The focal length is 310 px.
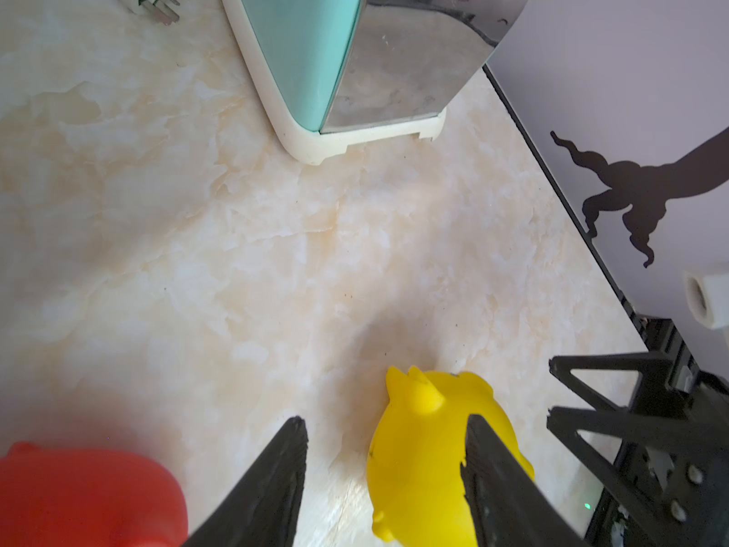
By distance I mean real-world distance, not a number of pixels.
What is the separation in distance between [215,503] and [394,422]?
13.4 centimetres

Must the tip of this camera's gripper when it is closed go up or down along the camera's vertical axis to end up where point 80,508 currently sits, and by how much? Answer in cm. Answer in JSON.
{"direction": "down", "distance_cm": 4.2}

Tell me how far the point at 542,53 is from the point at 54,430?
0.631m

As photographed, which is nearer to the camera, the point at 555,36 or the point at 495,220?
the point at 495,220

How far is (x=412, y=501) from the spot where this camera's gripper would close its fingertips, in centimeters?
13.0

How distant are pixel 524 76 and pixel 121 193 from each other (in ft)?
1.747

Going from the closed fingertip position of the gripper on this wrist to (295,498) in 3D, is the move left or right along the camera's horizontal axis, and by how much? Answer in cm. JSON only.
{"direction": "left", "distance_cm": 2.6}

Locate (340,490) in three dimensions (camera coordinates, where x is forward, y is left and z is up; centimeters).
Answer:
(25.6, 1.8, -16.4)

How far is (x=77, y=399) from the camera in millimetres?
206

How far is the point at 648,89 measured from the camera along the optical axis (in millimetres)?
365

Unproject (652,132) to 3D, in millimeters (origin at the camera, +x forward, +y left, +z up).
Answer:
(385, -392, 180)

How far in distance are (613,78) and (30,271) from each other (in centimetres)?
62.3

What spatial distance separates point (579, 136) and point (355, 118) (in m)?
0.405

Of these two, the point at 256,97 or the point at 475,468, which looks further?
the point at 256,97

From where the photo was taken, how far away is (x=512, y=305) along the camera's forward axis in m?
0.363

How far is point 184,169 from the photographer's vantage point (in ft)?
0.816

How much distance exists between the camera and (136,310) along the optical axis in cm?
22.4

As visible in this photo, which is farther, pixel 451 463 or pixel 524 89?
pixel 524 89

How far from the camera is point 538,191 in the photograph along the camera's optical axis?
41.6 centimetres

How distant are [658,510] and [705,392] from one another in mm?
79

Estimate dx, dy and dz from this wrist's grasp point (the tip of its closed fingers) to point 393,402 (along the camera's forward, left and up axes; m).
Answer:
(0.135, -0.017, -0.043)

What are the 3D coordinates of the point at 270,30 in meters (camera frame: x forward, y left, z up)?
(0.238, 0.073, 0.178)

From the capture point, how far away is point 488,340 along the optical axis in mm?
340

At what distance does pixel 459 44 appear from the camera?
210mm

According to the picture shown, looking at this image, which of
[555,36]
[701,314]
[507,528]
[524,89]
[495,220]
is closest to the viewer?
[507,528]

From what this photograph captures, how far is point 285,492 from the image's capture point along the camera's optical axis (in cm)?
8.3

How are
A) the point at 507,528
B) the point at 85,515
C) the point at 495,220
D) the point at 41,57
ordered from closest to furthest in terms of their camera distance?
the point at 507,528 → the point at 85,515 → the point at 41,57 → the point at 495,220
